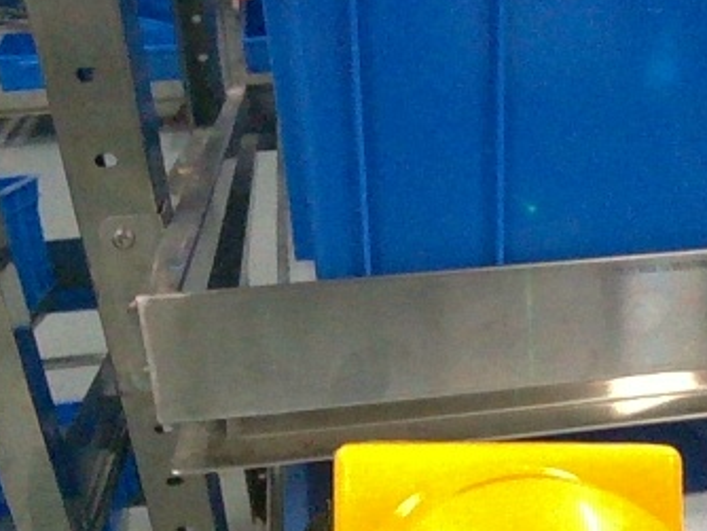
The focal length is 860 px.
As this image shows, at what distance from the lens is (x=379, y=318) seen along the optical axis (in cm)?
41.7

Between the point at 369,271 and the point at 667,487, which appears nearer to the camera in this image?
the point at 667,487

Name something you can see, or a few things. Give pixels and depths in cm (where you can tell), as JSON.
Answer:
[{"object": "large blue bin", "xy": [633, 85], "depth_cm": 39.9}, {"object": "steel rail", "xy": [589, 326]}]

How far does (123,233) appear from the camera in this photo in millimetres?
523

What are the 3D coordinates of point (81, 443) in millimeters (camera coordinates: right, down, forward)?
(-207, 136, 646)

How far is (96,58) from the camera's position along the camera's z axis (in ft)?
1.578

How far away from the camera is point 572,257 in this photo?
1.393ft

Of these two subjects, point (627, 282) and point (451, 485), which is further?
point (627, 282)

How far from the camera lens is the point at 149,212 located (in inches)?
20.57

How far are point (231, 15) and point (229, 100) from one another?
0.161 meters

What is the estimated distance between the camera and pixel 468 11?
38.1cm

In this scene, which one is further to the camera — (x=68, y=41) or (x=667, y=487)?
(x=68, y=41)

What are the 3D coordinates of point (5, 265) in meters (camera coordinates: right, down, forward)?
(-0.207, 0.002, 0.521)

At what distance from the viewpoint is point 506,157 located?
404 mm

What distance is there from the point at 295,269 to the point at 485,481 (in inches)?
14.69

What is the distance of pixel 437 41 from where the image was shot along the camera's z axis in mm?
384

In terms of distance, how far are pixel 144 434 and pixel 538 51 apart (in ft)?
1.245

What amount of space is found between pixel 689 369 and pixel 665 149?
120 millimetres
